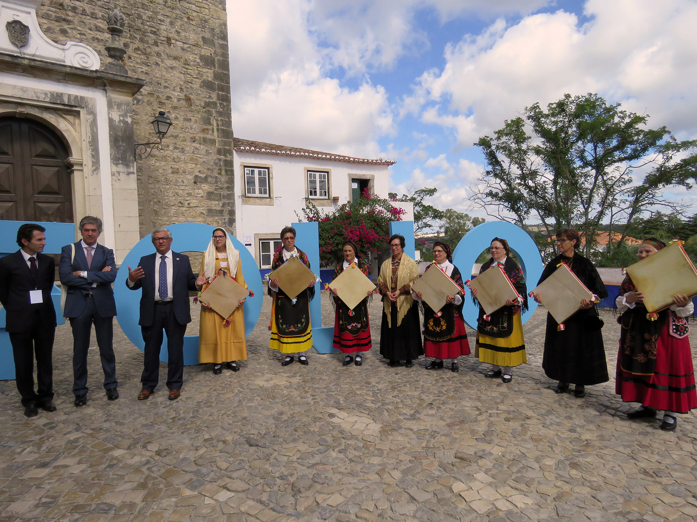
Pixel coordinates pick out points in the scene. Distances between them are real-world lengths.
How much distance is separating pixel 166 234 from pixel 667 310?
4693mm

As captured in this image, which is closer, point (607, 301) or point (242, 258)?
point (242, 258)

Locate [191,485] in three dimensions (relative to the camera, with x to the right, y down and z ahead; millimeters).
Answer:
(-1025, 1470, 2623)

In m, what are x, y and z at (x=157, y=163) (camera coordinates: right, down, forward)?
(-4.89, -2.50, 10.27)

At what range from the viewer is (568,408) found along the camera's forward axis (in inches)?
149

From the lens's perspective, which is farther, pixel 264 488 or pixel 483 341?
pixel 483 341

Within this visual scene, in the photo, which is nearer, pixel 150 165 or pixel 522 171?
pixel 150 165

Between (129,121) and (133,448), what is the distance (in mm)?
7006

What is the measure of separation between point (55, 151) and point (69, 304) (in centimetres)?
538

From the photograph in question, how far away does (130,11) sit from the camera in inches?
385

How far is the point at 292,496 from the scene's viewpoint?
250cm

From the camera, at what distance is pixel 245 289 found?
495cm

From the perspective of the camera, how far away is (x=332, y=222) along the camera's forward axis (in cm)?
1510

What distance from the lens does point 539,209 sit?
56.8ft

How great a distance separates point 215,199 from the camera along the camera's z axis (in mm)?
11234

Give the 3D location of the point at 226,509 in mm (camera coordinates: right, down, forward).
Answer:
(-720, 1472, 2375)

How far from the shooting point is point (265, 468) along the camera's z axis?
9.29 feet

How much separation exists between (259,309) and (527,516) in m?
4.01

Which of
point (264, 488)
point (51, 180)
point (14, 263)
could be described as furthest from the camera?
point (51, 180)

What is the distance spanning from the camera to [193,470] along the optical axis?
2.82 metres

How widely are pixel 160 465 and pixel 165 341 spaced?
2.67m

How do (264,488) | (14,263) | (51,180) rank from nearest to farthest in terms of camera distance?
(264,488)
(14,263)
(51,180)

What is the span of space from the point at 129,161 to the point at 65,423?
19.2ft
